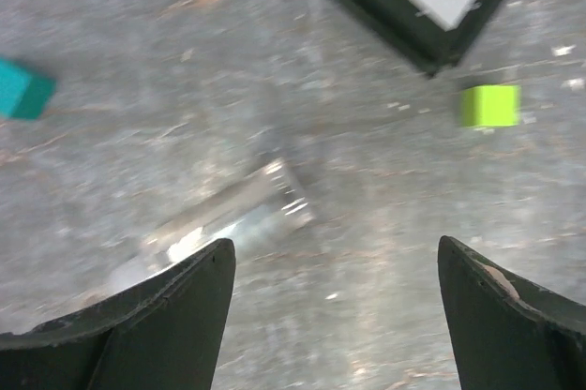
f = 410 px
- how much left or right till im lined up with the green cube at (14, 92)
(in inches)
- left 6 inches
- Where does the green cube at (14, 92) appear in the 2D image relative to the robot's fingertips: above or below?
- above
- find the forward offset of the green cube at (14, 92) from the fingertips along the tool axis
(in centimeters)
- about 9 centimeters
